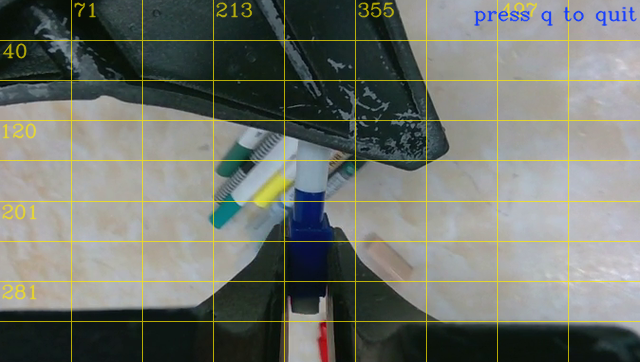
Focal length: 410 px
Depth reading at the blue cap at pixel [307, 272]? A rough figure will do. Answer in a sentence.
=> Measured from the camera, the blue cap at pixel [307, 272] is 0.12 m away.
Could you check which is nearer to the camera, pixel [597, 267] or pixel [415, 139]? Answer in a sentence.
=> Depth-wise, of pixel [597, 267] and pixel [415, 139], the nearer is pixel [415, 139].
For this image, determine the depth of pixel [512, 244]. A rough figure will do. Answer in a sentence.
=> Seen from the camera, pixel [512, 244] lies at a depth of 0.22 m.
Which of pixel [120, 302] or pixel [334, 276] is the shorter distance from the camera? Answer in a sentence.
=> Looking at pixel [120, 302] and pixel [334, 276], what sits nearer the lens is pixel [334, 276].
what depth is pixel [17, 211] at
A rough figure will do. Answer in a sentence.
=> The range from the camera to pixel [17, 211] is 0.42 m.
